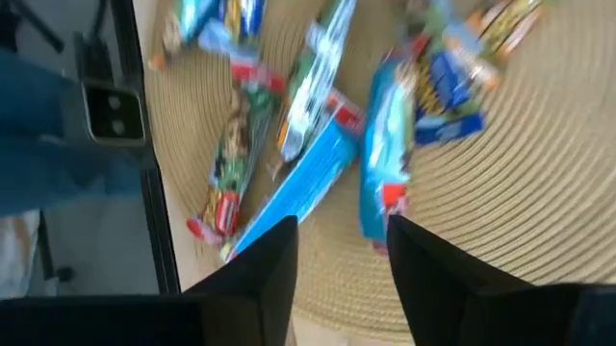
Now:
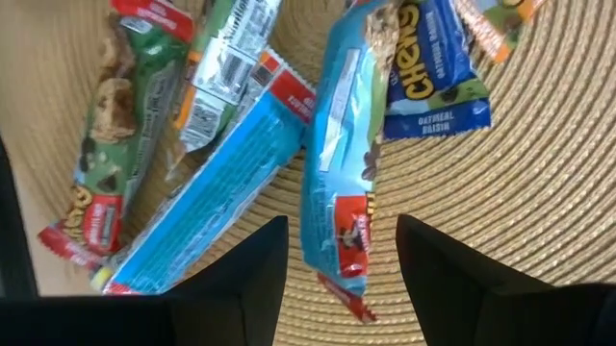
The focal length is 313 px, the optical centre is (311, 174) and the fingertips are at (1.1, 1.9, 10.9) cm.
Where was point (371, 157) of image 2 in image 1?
[405, 158]
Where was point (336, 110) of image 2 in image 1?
[378, 129]
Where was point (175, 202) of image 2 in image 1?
[275, 195]
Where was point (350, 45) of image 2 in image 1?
[385, 87]
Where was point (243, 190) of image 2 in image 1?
[320, 185]
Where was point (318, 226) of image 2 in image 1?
[371, 204]
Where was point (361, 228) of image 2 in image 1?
[401, 205]
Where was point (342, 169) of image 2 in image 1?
[385, 167]
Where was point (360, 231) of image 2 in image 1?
[401, 207]
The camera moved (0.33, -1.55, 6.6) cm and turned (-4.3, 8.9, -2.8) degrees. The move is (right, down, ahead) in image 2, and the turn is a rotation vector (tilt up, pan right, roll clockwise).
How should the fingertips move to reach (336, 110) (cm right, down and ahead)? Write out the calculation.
Same point in image 1: (378, 129)
Lens distortion: small
Corrected for the turn = (378, 129) rotated by (4.3, -8.9, 2.8) degrees = (332, 108)
Shift in x = 332 - 336 = -4 px, too small to triangulate
Depth by eye ~ 11.5 cm
Right of the camera = (x - centre x) * depth / focal length = (336 - 311) * 11.5 / 313 = 0.9 cm
Down from the camera = (y - centre y) * depth / focal length = (110 - 174) * 11.5 / 313 = -2.4 cm
From the fingertips = (right, down, depth) - fingertips = (0.9, -2.4, 11.5) - (1.1, 1.9, 10.9) = (-0.2, -4.3, 0.6) cm
Between the fingers? no
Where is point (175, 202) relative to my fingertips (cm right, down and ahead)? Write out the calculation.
Same point in image 1: (275, 195)
Lens distortion: small
Corrected for the turn = (275, 195) rotated by (4.3, -8.9, 2.8) degrees = (224, 169)
Shift in x = 224 - 175 = 49 px
Pixels from centre = 224 - 311 = -87 px
Depth = (focal length * move right - pixels from centre * move ahead) / shift = (313 * 0.33 - (-87) * 6.6) / 49 = (103.29 - (-574.2)) / 49 = 677.49 / 49 = 13.8 cm
Right of the camera = (x - centre x) * depth / focal length = (175 - 311) * 13.8 / 313 = -6.0 cm
Down from the camera = (y - centre y) * depth / focal length = (202 - 174) * 13.8 / 313 = 1.2 cm
From the fingertips = (right, down, depth) - fingertips = (-6.0, 1.2, 13.8) - (1.1, 1.9, 10.9) = (-7.1, -0.7, 2.9) cm
Between the fingers? no
